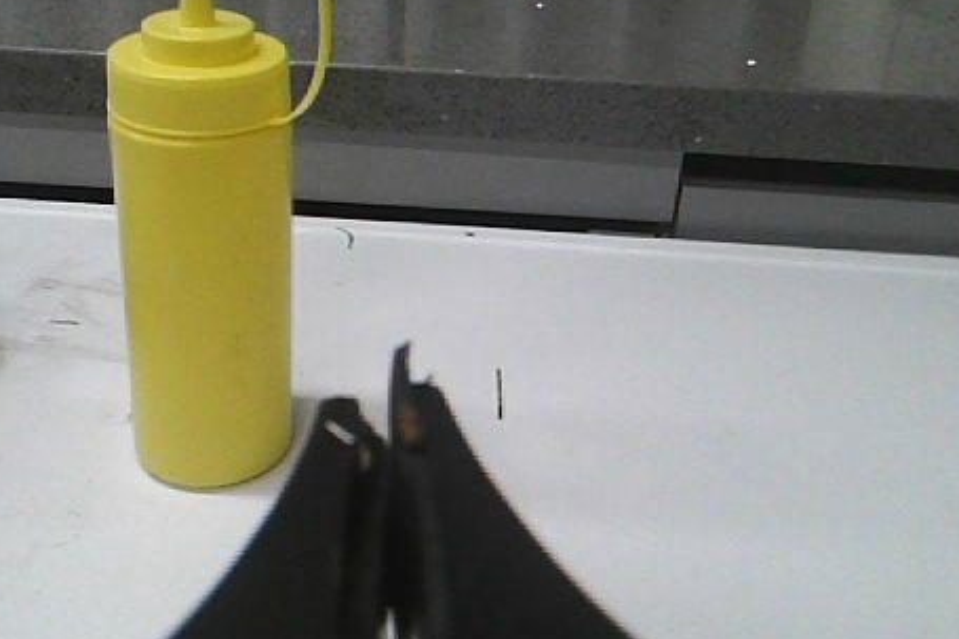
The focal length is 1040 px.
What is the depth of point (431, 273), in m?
0.556
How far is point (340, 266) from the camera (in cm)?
56.1
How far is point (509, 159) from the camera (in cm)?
59.4
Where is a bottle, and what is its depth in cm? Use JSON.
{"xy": [199, 85], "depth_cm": 32.9}
